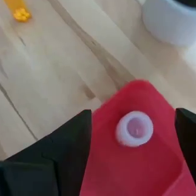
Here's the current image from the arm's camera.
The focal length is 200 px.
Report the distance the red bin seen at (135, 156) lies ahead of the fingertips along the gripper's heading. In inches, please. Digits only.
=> 3.6
